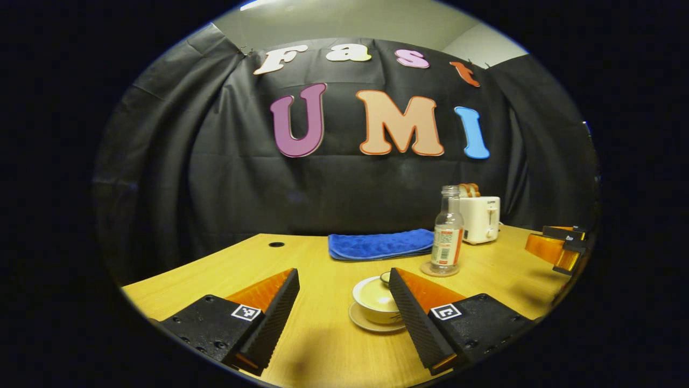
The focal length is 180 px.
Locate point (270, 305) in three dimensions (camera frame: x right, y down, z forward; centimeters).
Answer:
(-4.4, 7.2, 7.8)

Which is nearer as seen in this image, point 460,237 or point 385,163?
point 460,237

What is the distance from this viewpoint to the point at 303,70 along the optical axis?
2.053 feet

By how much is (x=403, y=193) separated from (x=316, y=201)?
0.340 metres

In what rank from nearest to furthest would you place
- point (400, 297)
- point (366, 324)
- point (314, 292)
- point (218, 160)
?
point (400, 297)
point (366, 324)
point (314, 292)
point (218, 160)

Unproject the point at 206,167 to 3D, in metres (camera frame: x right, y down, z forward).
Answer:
(-0.582, -0.151, 0.557)

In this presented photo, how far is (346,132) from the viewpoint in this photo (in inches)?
24.66

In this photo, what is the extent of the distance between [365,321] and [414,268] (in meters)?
0.228

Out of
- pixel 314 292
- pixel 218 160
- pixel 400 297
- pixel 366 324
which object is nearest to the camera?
pixel 400 297

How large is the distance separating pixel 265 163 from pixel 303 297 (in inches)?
24.20

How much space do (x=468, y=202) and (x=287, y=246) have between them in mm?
624

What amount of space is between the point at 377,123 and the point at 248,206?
662 mm

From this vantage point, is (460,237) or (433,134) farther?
(433,134)

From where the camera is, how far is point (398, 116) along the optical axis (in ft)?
1.966

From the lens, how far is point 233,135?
2.051 ft

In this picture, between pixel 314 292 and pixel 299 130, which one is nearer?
pixel 314 292

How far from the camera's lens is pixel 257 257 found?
41.1cm

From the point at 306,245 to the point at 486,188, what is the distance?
2.689 ft

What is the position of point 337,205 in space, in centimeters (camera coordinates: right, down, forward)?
(-2.1, 2.7, 65.8)

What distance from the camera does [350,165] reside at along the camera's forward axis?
2.109 feet

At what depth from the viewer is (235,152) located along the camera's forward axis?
640 millimetres

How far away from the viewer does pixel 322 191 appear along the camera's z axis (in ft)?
2.156

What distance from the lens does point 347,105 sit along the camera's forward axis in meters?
0.619
